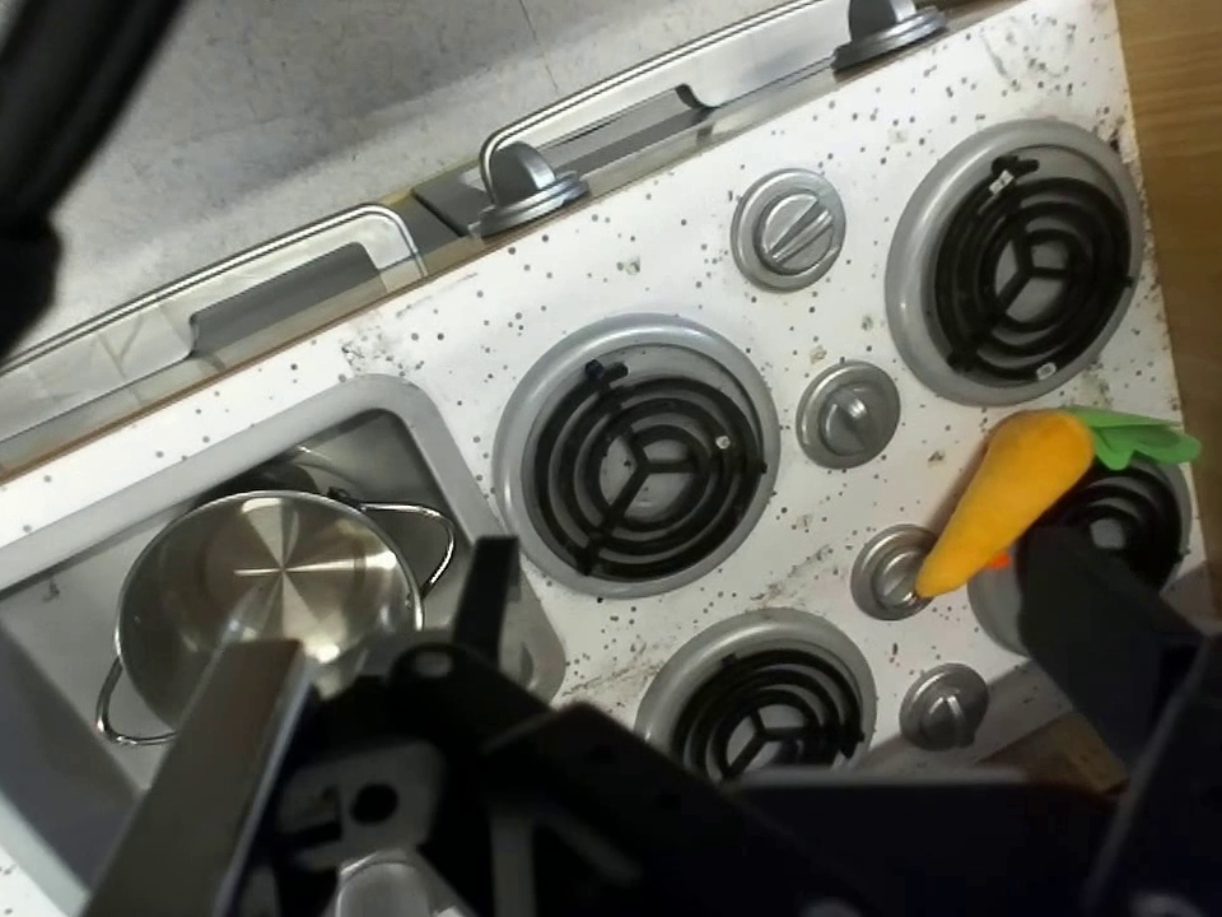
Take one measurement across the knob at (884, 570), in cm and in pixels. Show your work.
Real size: about 3.5 cm
Edge pixels: (852, 568), (917, 574)
Apparent size = sqrt((917 - 852)^2 + (574 - 568)^2) = 65 px
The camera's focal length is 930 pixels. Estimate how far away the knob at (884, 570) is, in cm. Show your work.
Distance = focal length * real size / apparent size = 930 * 3.5 / 65 = 50.1 cm
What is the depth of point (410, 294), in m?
0.408
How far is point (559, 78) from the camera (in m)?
0.954
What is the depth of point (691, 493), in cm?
45.4
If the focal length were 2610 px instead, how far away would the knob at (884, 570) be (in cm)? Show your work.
Distance = focal length * real size / apparent size = 2610 * 3.5 / 65 = 140.5 cm
